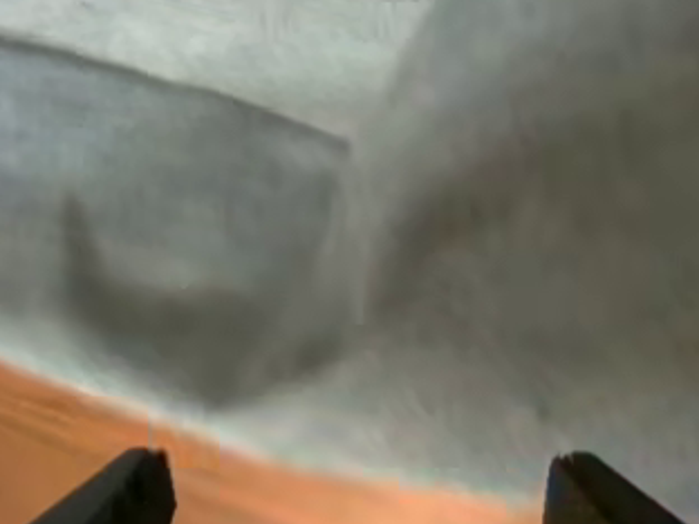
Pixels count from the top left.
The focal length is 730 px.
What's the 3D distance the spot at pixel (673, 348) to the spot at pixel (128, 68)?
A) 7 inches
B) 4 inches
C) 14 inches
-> A
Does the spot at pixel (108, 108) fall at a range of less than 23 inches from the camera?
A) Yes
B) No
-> A
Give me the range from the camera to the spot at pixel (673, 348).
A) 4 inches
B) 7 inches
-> B
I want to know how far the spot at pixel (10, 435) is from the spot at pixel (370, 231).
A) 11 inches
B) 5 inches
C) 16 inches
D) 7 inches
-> A
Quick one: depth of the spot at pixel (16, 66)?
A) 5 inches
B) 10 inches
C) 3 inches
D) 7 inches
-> B
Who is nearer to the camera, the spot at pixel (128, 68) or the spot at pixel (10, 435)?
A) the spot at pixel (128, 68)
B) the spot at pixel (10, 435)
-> A
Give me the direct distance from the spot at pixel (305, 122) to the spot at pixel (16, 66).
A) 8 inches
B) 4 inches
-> B
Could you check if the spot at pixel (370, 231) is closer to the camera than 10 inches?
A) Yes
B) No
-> A
